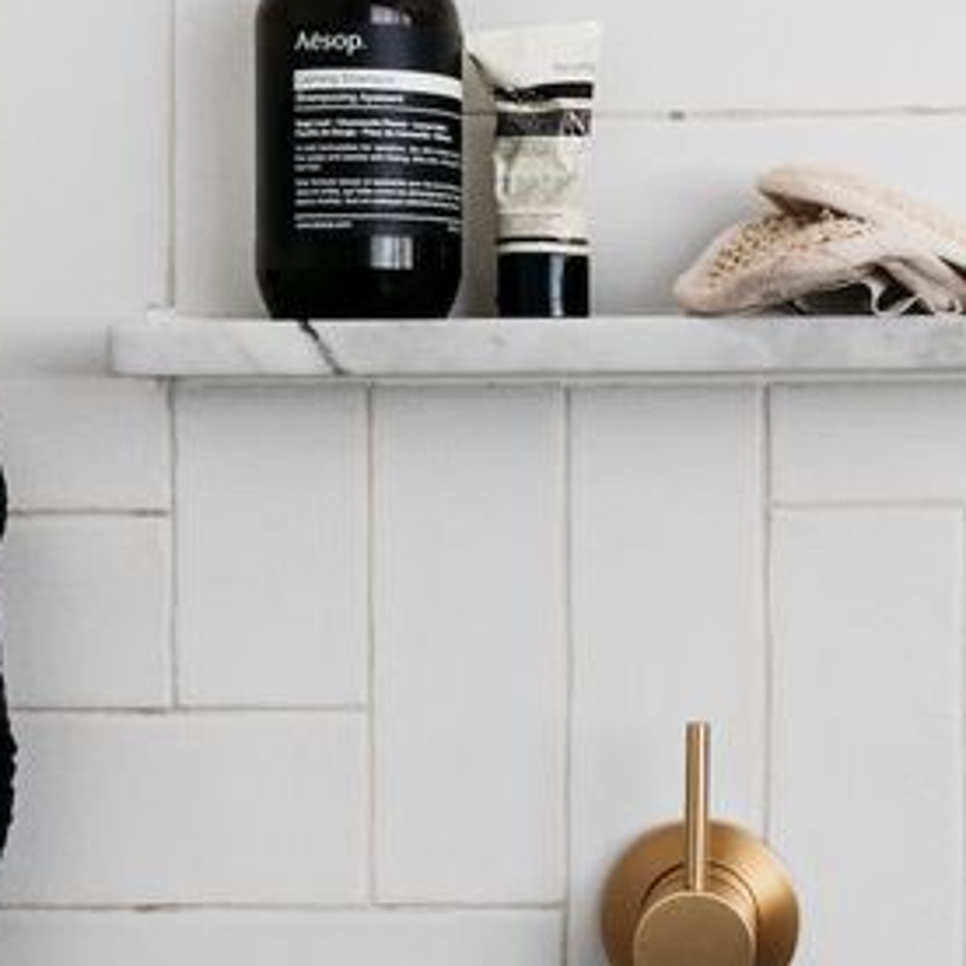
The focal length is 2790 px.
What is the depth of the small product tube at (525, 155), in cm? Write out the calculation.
Edges: (533, 30), (533, 322)
True size: about 11.5 cm
Size in the image = 322 - 30 = 292 px
Distance from the camera = focal length * true size / size in the image = 2790 * 11.5 / 292 = 109.9 cm
